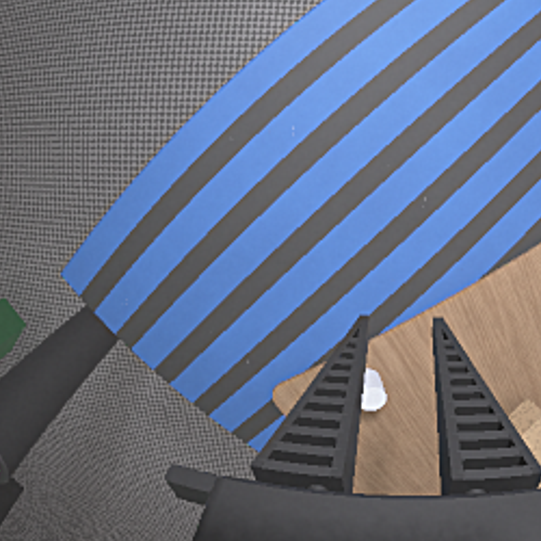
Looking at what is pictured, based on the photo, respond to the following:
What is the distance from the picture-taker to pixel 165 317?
1.043 feet

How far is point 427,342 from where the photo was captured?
30.2cm

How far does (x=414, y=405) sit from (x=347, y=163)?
0.209 meters

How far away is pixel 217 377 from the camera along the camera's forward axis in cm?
33.0

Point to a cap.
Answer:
[373, 392]

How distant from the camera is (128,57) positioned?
44.92 inches

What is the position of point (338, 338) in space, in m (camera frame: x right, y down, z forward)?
(0.050, 0.053, 0.310)

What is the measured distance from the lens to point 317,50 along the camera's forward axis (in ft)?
0.812

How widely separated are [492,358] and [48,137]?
144.1cm

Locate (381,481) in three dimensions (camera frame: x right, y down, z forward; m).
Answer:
(0.091, 0.207, 0.352)

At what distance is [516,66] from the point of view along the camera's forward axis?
0.232 metres

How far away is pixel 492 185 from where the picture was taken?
0.860 ft

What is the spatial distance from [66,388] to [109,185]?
2.867ft

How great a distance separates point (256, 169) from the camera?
10.89 inches
